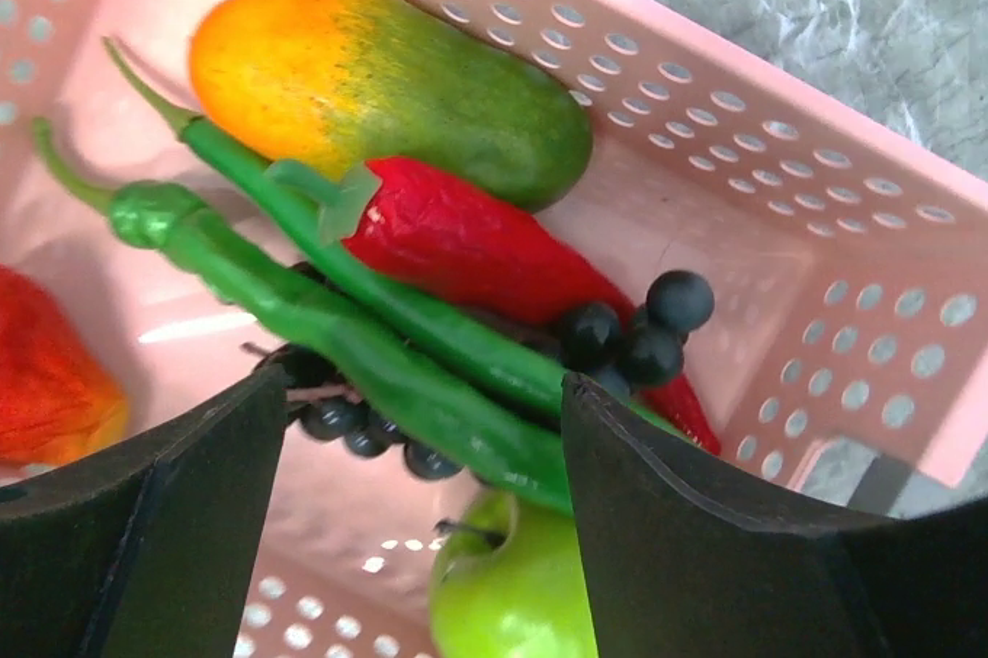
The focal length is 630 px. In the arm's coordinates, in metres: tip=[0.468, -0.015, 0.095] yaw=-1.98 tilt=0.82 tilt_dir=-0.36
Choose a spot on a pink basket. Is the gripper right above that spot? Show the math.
Pink basket: pixel (871, 342)
Where the gripper would land: (424, 378)
Gap right in the image: about 0.127 m
Gap up in the image: about 0.007 m
Image right, in the arm's axes = (cos(yaw), sin(yaw)) = (cos(-1.98), sin(-1.98)) = (-0.398, -0.917)
Image up, in the arm's axes = (-sin(yaw), cos(yaw)) = (0.917, -0.398)
Move = gap right * image right + gap up * image up = 0.127 * (-0.398, -0.917) + 0.007 * (0.917, -0.398) = (-0.044, -0.119) m
Target = tip + move = (0.468, -0.015) + (-0.044, -0.119) = (0.424, -0.134) m
Distance to move = sqrt((-0.044)^2 + (-0.119)^2) = 0.127 m
Lined up (within 0.02 m)? 0.127 >= 0.02, so no
